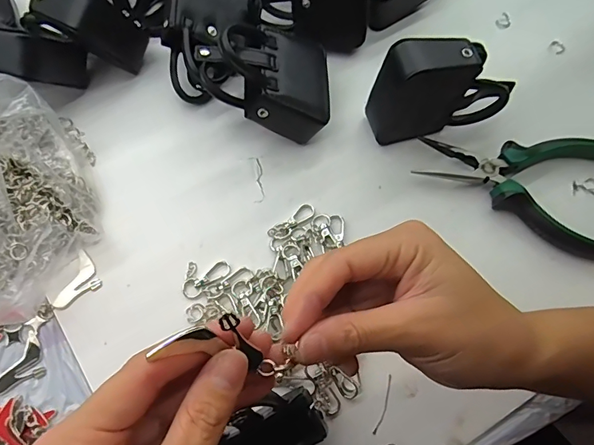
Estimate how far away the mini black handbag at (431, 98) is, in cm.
33.9
